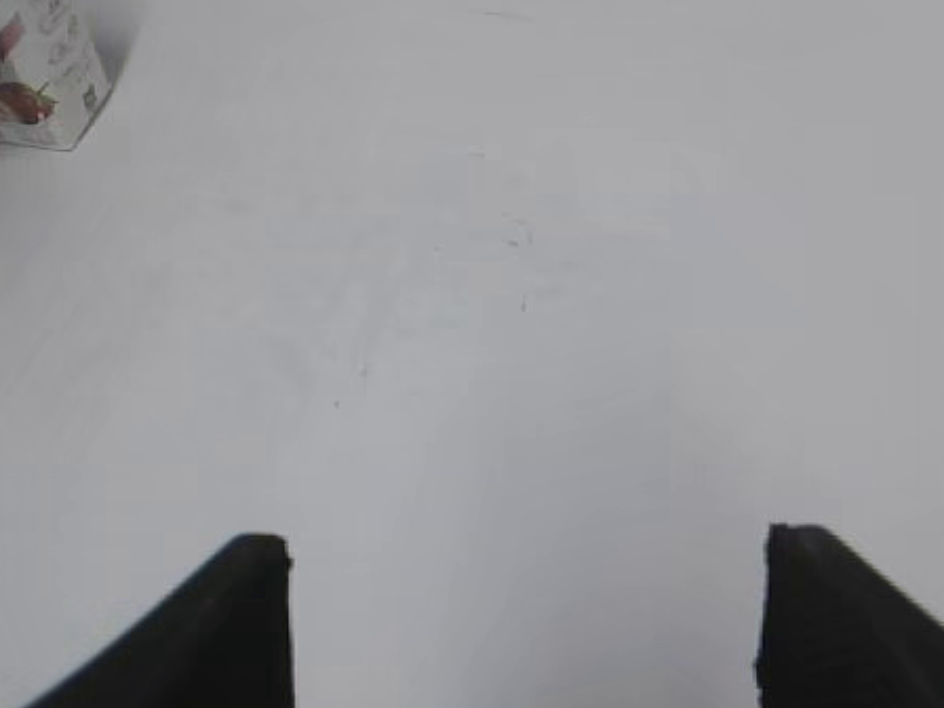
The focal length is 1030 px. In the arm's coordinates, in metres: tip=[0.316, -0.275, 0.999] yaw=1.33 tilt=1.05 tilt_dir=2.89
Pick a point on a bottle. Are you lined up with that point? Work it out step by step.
Bottle: pixel (9, 32)
Going straight down, the gripper lands: below the picture
Offset right in the picture ≈ -0.209 m
Offset up in the picture ≈ 0.332 m
Picture right, in the arm's axes = (cos(yaw), sin(yaw)) = (cos(1.33), sin(1.33)) = (0.238, 0.971)
Picture up, in the arm's axes = (-sin(yaw), cos(yaw)) = (-0.971, 0.238)
Move = offset right * picture right + offset up * picture up = -0.209 * (0.238, 0.971) + 0.332 * (-0.971, 0.238) = (-0.372, -0.124) m
New position = tip + move = (0.316, -0.275) + (-0.372, -0.124) = (-0.056, -0.399) m
Length of the move = sqrt((-0.372)^2 + (-0.124)^2) = 0.392 m
Lined up (within 0.02 m)? 0.392 >= 0.02, so no
